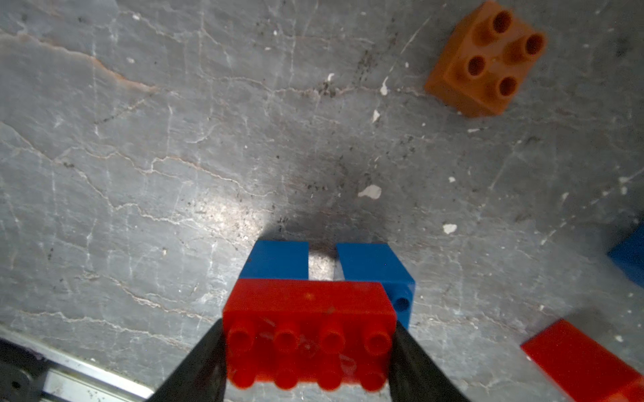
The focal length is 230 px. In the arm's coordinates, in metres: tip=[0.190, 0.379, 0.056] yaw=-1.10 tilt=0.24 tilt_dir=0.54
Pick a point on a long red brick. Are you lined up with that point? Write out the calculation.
Long red brick: at (308, 303)
Where the gripper would land: (311, 330)
Offset right in the image ≈ -0.001 m
Offset up in the image ≈ 0.017 m
Image right, in the arm's axes = (cos(yaw), sin(yaw)) = (cos(-1.10), sin(-1.10)) = (0.454, -0.891)
Image up, in the arm's axes = (-sin(yaw), cos(yaw)) = (0.891, 0.454)
Move = offset right × image right + offset up × image up = -0.001 × (0.454, -0.891) + 0.017 × (0.891, 0.454) = (0.015, 0.009) m
New position = tip + move = (0.190, 0.379) + (0.015, 0.009) = (0.205, 0.388) m
Length of the move = √(0.015² + 0.009²) = 0.017 m
Lined up (within 0.02 m)? 0.017 < 0.02, so yes
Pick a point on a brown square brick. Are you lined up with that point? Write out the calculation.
Brown square brick: at (488, 58)
Where the gripper would land: (311, 330)
Offset right in the image ≈ 0.072 m
Offset up in the image ≈ 0.104 m
Image right, in the arm's axes = (cos(yaw), sin(yaw)) = (cos(-1.10), sin(-1.10)) = (0.454, -0.891)
Image up, in the arm's axes = (-sin(yaw), cos(yaw)) = (0.891, 0.454)
Move = offset right × image right + offset up × image up = 0.072 × (0.454, -0.891) + 0.104 × (0.891, 0.454) = (0.125, -0.017) m
New position = tip + move = (0.190, 0.379) + (0.125, -0.017) = (0.315, 0.362) m
Length of the move = √(0.125² + (-0.017)²) = 0.126 m
Lined up (within 0.02 m)? 0.126 ≥ 0.02, so no
